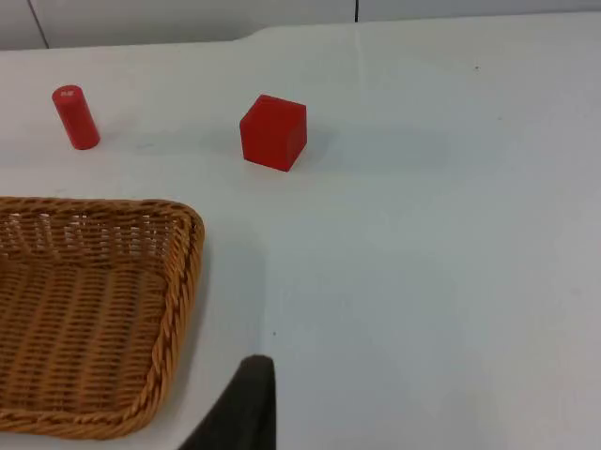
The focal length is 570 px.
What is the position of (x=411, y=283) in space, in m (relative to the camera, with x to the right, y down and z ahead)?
(0.091, 0.034, 0.464)

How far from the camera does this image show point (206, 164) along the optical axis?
567mm

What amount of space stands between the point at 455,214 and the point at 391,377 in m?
0.175

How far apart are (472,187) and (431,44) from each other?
0.814ft

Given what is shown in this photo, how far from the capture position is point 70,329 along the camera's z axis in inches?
16.91

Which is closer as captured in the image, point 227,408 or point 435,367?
point 227,408

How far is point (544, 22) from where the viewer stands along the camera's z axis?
0.717 metres

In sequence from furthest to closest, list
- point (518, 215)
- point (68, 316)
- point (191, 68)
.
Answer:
point (191, 68) → point (518, 215) → point (68, 316)

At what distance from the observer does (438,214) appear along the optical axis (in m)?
0.513

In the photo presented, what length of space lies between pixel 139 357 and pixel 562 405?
295mm

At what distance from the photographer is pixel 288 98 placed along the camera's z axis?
634mm

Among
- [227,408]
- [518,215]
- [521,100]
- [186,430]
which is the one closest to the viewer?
[227,408]

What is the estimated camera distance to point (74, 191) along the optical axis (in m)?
0.547

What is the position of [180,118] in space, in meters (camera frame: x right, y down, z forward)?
(-0.127, -0.132, 0.617)

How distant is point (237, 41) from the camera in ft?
2.347

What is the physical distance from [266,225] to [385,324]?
14.3 cm

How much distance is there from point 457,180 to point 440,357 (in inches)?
7.59

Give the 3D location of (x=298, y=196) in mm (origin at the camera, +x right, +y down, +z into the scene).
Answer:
(-1, -42, 534)

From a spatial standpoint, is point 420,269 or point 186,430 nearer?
point 186,430

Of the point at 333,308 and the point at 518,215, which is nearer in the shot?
the point at 333,308

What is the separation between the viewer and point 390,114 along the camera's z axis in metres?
0.608

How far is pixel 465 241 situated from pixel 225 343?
220 mm

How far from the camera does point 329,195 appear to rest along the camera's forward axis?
0.533 metres
